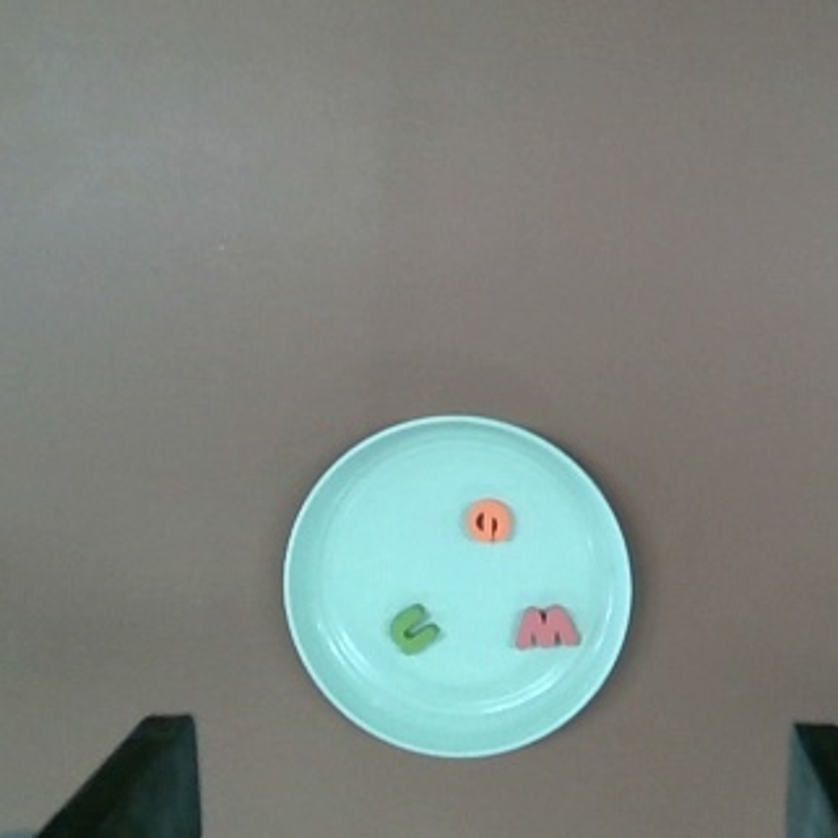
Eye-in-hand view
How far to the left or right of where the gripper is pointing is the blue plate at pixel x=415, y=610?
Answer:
3.0 inches left
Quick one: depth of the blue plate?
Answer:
23.3 inches
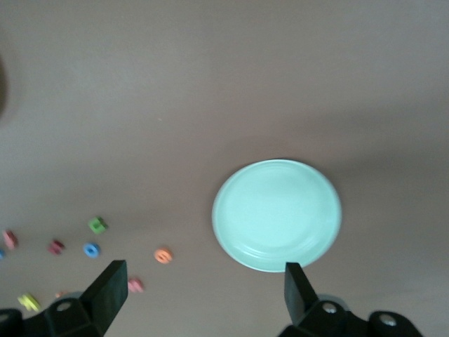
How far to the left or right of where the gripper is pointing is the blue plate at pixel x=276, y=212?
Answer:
3.8 inches right
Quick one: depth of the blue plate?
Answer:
17.7 inches
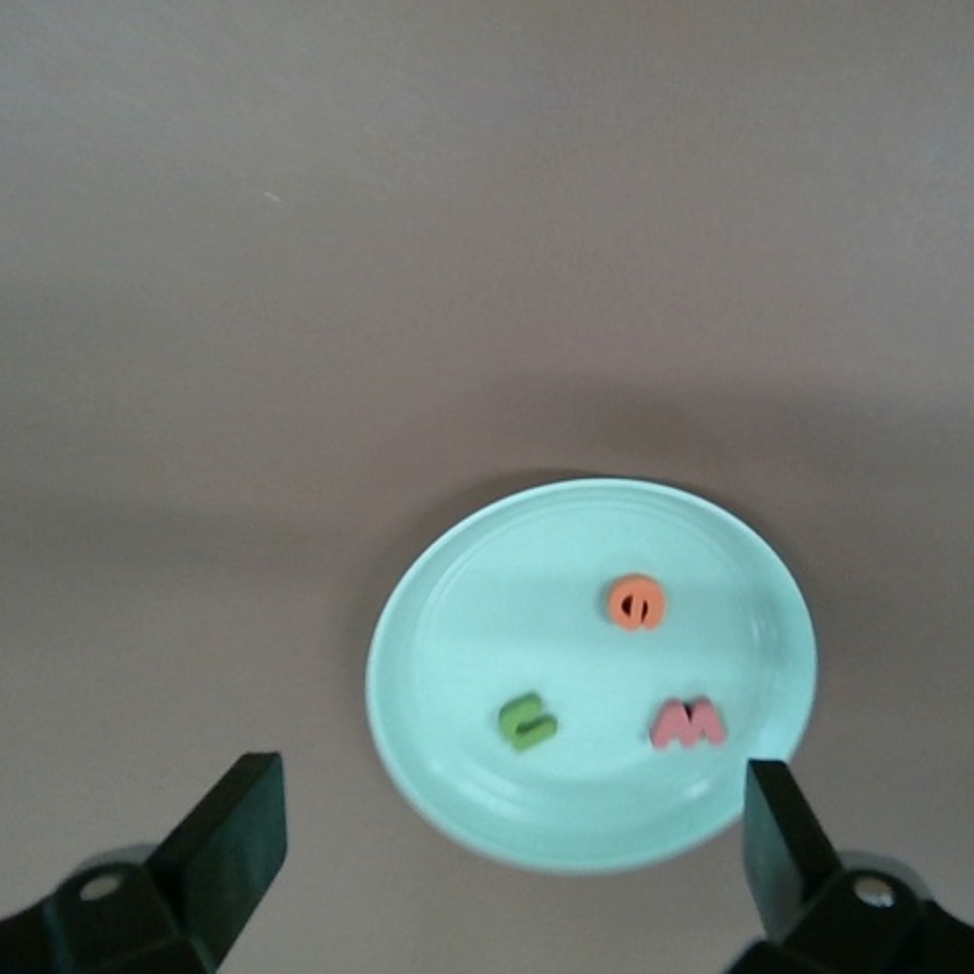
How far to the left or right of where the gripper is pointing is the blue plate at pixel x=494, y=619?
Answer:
0.9 inches left
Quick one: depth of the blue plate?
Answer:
14.0 inches
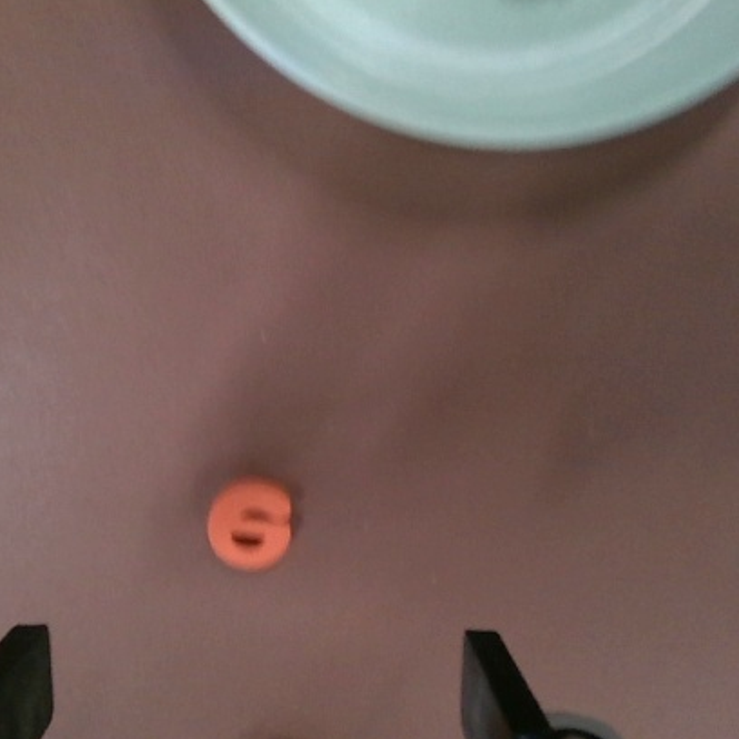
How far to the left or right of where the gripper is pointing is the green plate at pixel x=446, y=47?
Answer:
1.9 inches right
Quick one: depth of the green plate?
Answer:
7.4 inches
